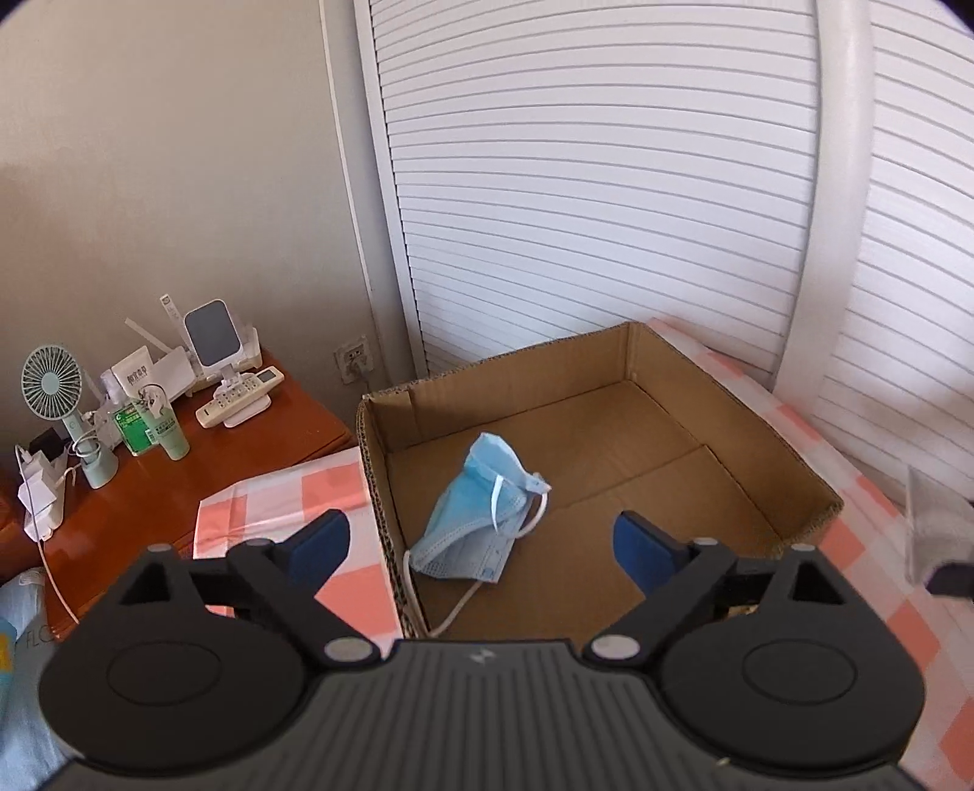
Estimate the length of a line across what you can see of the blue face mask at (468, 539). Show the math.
Physical size ≈ 5.4 cm
Edges: (432, 515), (504, 563)
Size in pixels = √((504 − 432)² + (563 − 515)²) = 87 px
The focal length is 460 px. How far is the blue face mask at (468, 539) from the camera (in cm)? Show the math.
Distance = focal length × physical size / size in pixels = 460 × 5.4 / 87 = 28.6 cm
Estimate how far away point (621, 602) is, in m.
0.242
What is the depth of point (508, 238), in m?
0.642
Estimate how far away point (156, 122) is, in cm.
47.5
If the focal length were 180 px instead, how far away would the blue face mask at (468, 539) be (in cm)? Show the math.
Distance = focal length × physical size / size in pixels = 180 × 5.4 / 87 = 11.2 cm
